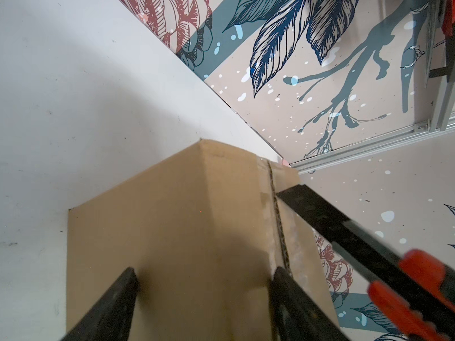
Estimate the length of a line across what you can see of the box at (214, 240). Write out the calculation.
Actual size ≈ 19.5 cm
Edge pixels: (67, 240), (314, 240)
Size in pixels = 314 - 67 = 247 px
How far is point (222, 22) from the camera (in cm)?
37.2
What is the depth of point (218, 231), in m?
0.071
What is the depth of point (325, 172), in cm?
75.6
